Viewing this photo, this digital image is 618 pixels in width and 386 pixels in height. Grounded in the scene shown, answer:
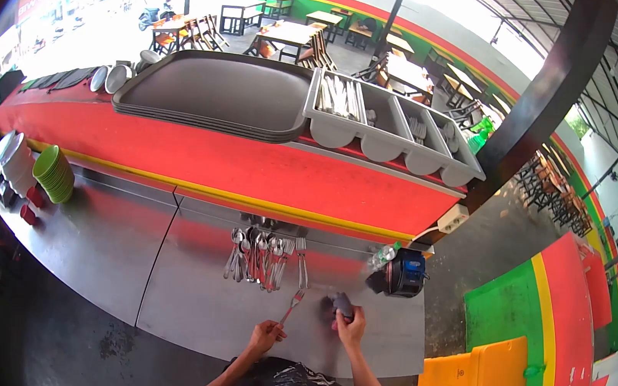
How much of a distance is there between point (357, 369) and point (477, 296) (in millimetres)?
1785

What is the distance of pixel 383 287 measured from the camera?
79.3cm

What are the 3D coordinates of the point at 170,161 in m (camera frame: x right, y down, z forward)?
(-0.447, -0.108, 0.665)

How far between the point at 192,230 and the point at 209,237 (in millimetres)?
75

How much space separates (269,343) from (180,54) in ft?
3.11

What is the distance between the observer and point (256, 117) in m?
0.49

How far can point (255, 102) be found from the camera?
0.52 metres

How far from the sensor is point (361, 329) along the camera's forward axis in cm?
56.0

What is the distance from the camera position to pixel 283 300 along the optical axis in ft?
2.32

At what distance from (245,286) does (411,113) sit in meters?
0.74

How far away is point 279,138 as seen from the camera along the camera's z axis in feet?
1.58

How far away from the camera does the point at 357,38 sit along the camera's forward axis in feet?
19.82

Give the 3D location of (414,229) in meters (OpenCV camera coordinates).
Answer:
(0.375, 0.126, 0.774)

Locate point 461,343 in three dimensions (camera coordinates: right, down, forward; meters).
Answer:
(1.350, 1.319, 1.440)

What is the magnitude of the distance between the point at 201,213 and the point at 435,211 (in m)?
0.82

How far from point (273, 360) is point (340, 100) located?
2.189 feet

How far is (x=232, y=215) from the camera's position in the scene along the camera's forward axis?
82.8cm

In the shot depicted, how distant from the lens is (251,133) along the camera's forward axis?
18.03 inches
